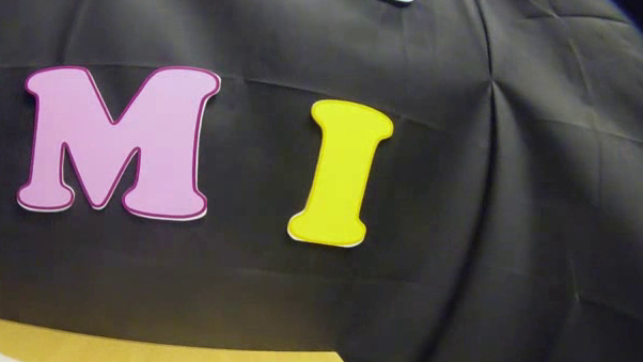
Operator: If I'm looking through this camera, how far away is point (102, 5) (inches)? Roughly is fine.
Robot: Close to 18 inches.
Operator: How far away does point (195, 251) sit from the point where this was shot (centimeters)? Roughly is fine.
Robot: Approximately 56 centimeters.
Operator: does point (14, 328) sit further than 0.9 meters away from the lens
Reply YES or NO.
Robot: NO
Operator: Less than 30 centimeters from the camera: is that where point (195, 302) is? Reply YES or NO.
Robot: NO
